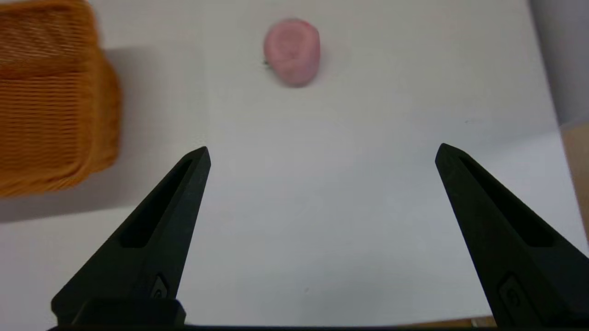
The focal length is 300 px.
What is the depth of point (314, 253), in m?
0.325
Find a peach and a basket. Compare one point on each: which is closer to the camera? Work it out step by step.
Peach: at (292, 51), depth ≈ 31.9 cm
Basket: at (50, 114), depth ≈ 35.8 cm
Compare the depths: 31.9 < 35.8
Closer: peach
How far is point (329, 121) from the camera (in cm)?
34.5
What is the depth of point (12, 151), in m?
0.354
